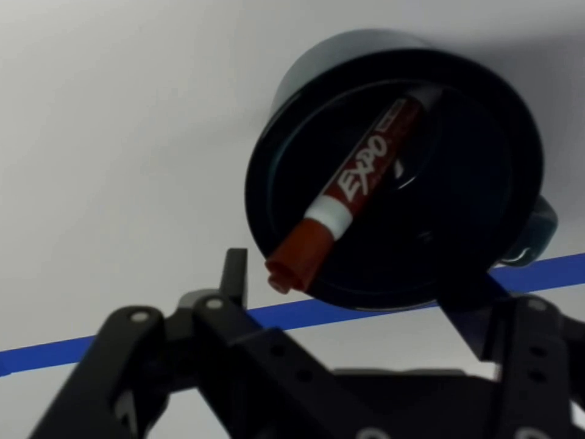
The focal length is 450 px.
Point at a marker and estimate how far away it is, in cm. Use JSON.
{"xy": [295, 261], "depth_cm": 15.4}
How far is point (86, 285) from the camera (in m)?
0.31
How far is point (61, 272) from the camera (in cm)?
30.9
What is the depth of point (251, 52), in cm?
22.7
